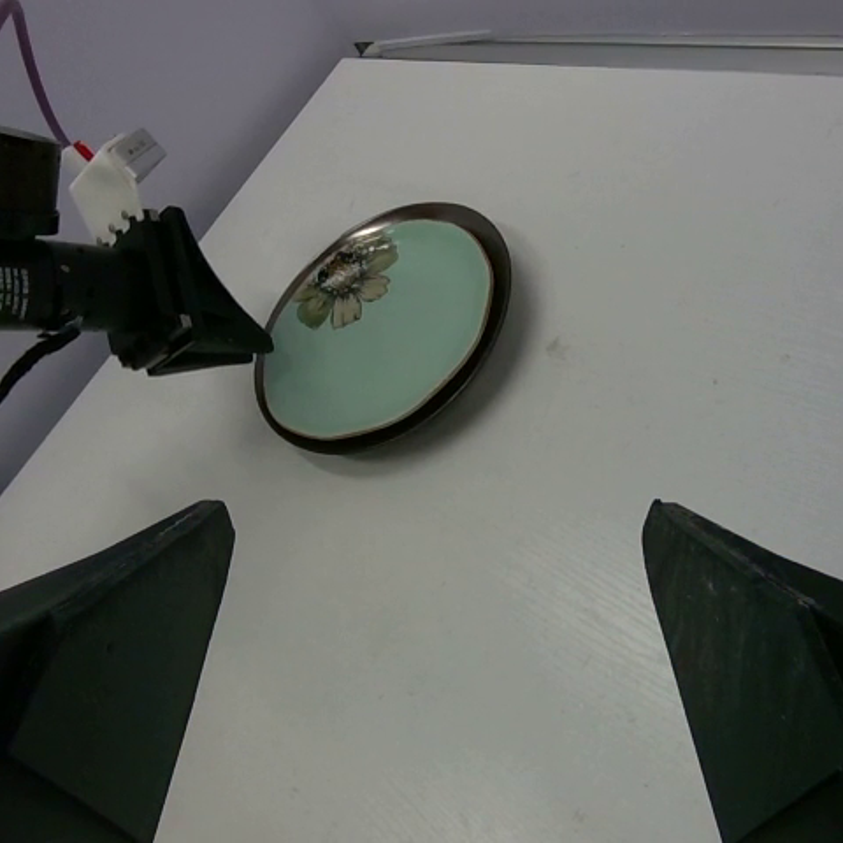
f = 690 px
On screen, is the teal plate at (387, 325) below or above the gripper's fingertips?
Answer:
In the image, the teal plate at (387, 325) is above the gripper's fingertips.
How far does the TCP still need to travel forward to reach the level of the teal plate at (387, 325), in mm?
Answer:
The teal plate at (387, 325): 314 mm.
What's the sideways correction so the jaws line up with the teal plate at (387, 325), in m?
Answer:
0.037 m to the left, more or less.
